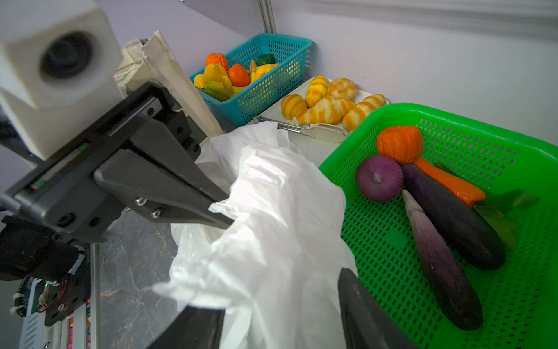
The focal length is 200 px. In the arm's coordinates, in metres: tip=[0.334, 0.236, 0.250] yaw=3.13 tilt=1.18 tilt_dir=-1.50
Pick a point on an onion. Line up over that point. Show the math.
Onion: at (378, 178)
Where the gripper would land: (315, 323)
Offset right in the picture ≈ 0.127 m
Offset up in the picture ≈ 0.169 m
Picture right, in the arm's axes = (cos(yaw), sin(yaw)) = (cos(3.13), sin(3.13)) = (-1.000, 0.012)
Picture up, in the arm's axes = (-sin(yaw), cos(yaw)) = (-0.012, -1.000)
Move = offset right * picture right + offset up * picture up = 0.127 * (-1.000, 0.012) + 0.169 * (-0.012, -1.000) = (-0.129, -0.167) m
Target = tip + move = (0.334, 0.236) + (-0.129, -0.167) = (0.205, 0.069) m
Distance to move = sqrt((-0.129)^2 + (-0.167)^2) = 0.211 m
Lined up to begin with (within 0.02 m)? 0.211 >= 0.02, so no
